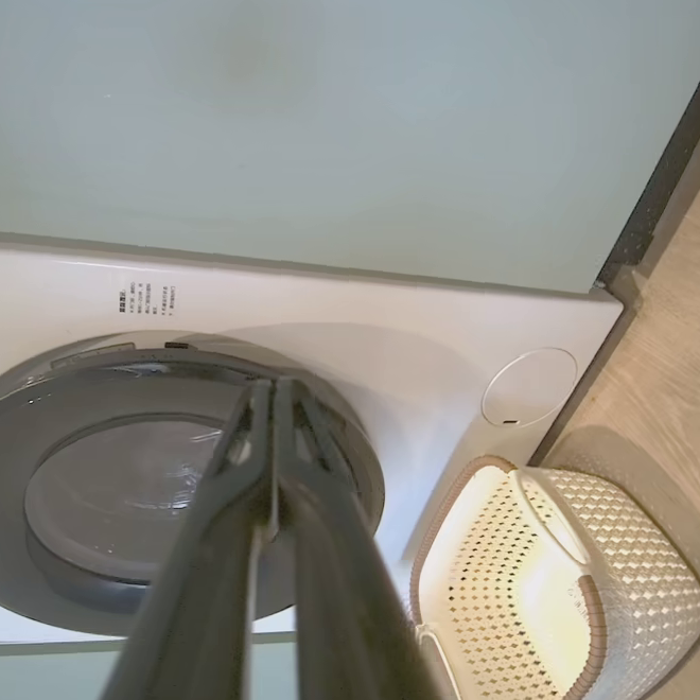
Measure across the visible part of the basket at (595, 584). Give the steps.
Actual span ≈ 31.6 cm
Opposite edges: (410, 584), (698, 584)
Span in pixels = 698 - 410 = 288 px
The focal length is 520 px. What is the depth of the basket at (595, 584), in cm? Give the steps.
Distance = focal length × actual span / span in pixels = 520 × 31.6 / 288 = 57.1 cm
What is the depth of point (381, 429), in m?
0.569
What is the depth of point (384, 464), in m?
0.603
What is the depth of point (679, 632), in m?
0.416
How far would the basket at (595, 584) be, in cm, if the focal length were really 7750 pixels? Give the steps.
Distance = focal length × actual span / span in pixels = 7750 × 31.6 / 288 = 850.3 cm
